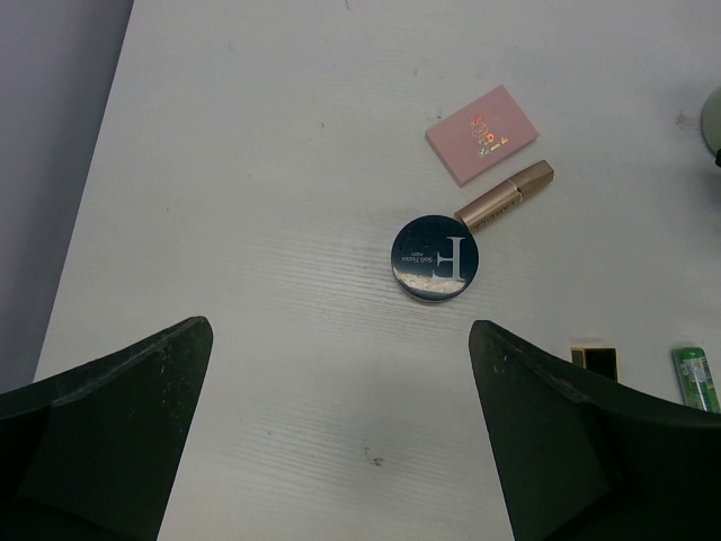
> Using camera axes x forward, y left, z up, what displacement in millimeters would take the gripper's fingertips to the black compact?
[168, -63, 31]
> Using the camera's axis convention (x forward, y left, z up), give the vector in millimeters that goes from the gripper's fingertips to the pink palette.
[196, -106, 130]
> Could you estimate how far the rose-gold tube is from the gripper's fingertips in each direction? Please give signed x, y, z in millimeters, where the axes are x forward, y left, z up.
[179, -116, 79]
